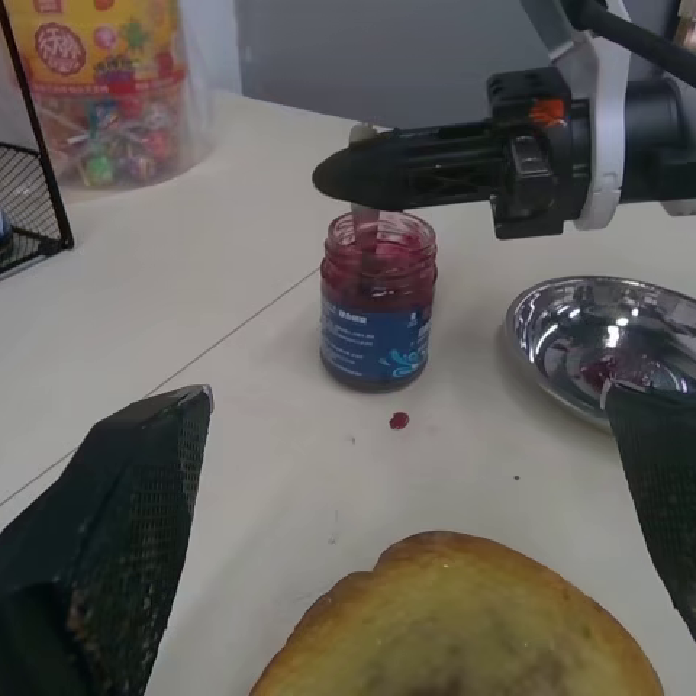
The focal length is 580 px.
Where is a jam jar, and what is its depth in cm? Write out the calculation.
Pixel: (380, 260)
Endpoints: (321, 300), (432, 302)
Size in pixels = √((432 − 321)² + (302 − 300)²) = 111 px
True size ≈ 5.5 cm
Depth = focal length × true size / size in pixels = 580 × 5.5 / 111 = 28.7 cm
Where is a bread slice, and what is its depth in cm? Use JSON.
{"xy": [454, 615], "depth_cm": 18.8}
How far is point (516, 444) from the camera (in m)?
0.279
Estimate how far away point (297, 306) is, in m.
0.367
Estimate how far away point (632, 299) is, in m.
0.352
